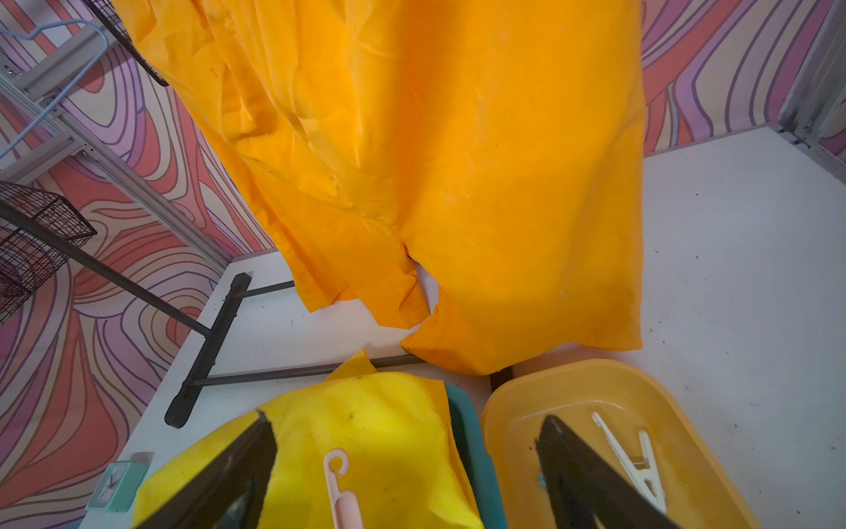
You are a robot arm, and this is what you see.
Operator: How far laterally do the gripper fingers have to travel to be aligned with the yellow tray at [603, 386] in cm?
Robot: right 19.7 centimeters
Operator: remaining end effector advance to the yellow tray in cm?
Robot: 15.6 centimeters
